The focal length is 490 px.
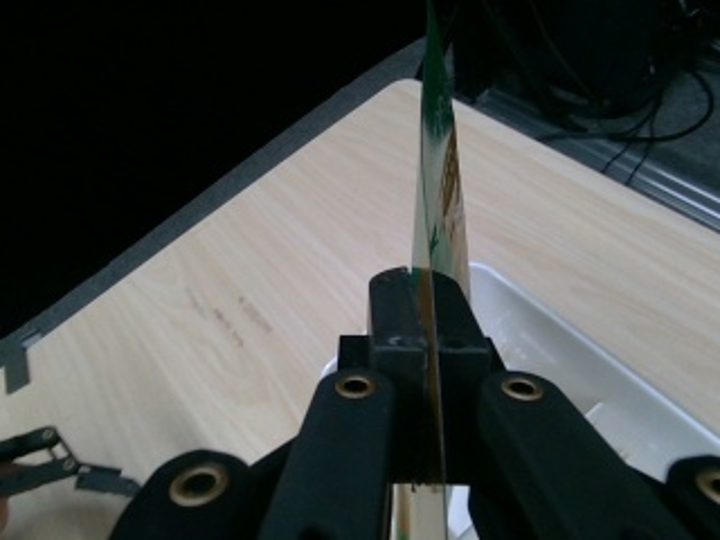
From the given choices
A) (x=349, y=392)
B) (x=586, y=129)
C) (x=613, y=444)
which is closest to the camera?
(x=349, y=392)

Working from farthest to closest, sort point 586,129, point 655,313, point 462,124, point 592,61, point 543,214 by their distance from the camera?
1. point 586,129
2. point 592,61
3. point 462,124
4. point 543,214
5. point 655,313

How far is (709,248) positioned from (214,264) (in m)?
0.422

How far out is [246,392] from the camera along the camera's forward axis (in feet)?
1.288

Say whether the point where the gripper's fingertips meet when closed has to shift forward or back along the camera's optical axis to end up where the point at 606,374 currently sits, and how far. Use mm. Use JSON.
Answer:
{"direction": "forward", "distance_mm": 153}

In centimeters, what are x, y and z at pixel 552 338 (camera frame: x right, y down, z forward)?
(11.3, 4.1, 28.8)

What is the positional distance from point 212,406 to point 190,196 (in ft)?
3.073

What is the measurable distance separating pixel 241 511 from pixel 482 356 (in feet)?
0.141

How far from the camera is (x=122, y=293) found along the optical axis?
47.6cm

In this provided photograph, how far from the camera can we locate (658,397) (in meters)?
0.242

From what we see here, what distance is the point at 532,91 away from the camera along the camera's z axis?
136.9 cm

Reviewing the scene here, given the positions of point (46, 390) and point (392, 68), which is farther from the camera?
point (392, 68)

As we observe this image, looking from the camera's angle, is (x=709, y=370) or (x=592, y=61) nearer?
(x=709, y=370)

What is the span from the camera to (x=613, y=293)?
37.3cm

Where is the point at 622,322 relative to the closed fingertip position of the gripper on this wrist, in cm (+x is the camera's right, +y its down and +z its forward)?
(18.4, 3.3, 24.7)

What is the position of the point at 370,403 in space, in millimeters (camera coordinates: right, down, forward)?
(1, 18, 67)

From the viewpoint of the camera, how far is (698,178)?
1.167 meters

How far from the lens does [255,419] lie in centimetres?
37.8

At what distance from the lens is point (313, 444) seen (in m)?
0.059

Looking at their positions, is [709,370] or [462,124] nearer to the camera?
[709,370]

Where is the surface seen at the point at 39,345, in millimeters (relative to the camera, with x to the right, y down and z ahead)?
(-306, 72, 463)

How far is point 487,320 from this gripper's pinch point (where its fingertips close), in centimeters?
23.7

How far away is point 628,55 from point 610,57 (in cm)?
4.2

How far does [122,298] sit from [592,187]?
0.449 metres

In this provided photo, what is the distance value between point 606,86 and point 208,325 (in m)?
1.243

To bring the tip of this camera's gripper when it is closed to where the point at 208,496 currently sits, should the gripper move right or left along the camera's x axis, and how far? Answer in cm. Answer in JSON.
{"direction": "left", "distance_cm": 2.5}

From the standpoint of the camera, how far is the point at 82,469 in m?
0.292
